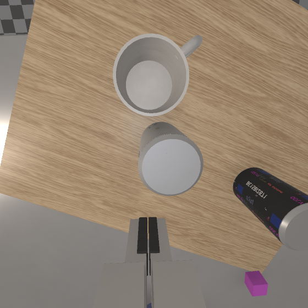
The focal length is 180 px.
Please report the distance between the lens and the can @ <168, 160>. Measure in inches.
About 6.8 inches
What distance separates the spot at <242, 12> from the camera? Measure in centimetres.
About 24.8 centimetres
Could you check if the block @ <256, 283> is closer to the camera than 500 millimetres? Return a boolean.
True
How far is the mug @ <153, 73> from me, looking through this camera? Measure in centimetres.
About 26.0 centimetres
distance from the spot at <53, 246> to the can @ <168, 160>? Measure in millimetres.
About 312 millimetres
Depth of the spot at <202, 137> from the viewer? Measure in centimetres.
About 29.4 centimetres
